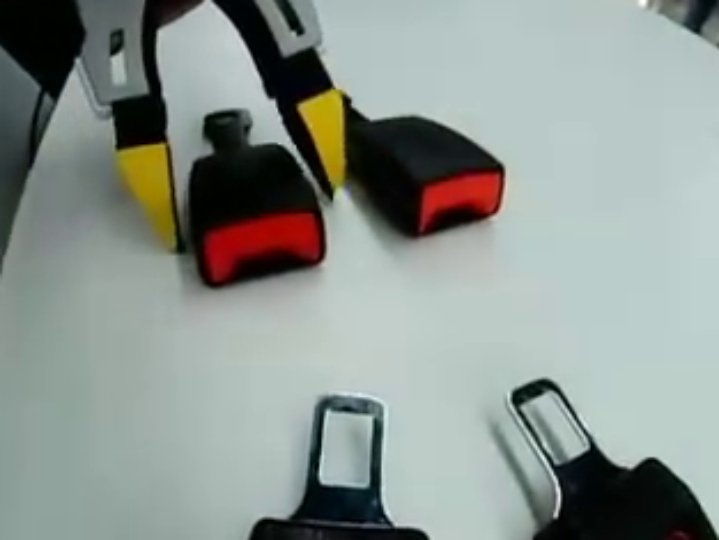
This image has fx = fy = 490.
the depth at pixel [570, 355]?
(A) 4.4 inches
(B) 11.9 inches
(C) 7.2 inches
(C) 7.2 inches
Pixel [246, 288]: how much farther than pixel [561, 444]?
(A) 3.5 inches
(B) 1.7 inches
(B) 1.7 inches
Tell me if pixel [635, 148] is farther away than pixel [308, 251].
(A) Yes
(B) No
(A) Yes
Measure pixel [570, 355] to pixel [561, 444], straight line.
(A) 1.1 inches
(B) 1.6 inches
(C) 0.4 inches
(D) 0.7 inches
(B) 1.6 inches
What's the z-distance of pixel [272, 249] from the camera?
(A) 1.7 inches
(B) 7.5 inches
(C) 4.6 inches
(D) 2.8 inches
(B) 7.5 inches
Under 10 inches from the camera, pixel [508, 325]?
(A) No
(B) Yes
(B) Yes
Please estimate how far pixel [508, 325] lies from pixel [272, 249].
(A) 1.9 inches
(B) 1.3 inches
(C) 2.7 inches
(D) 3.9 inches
(D) 3.9 inches
